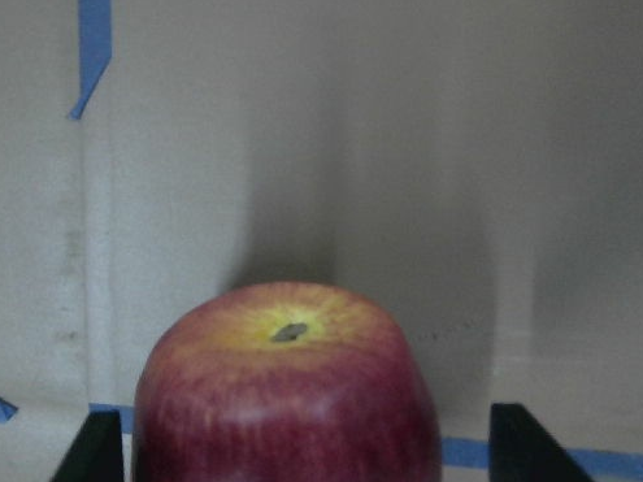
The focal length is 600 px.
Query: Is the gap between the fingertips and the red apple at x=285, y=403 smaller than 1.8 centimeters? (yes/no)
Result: no
